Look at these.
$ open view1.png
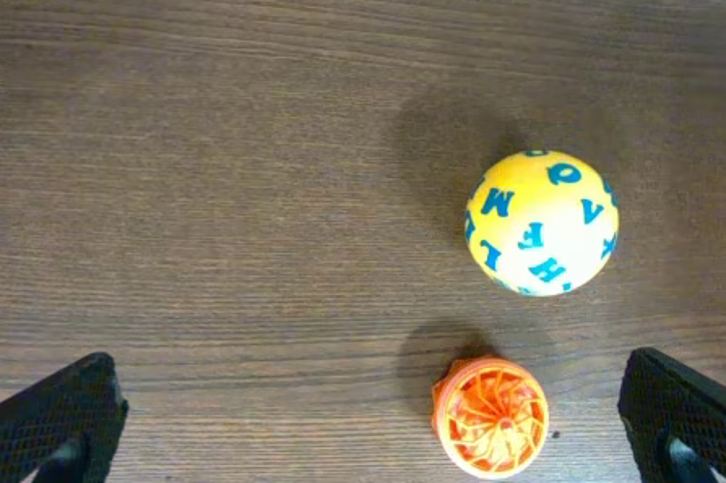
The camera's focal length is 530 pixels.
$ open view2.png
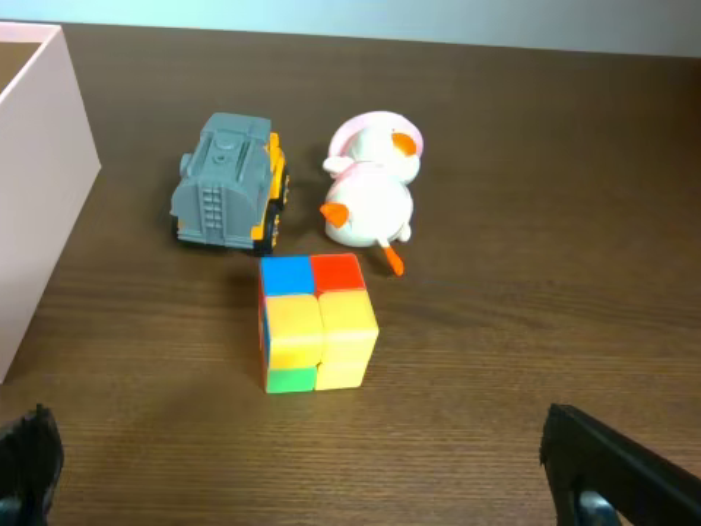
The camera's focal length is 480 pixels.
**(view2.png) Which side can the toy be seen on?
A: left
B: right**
A

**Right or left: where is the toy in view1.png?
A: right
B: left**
A

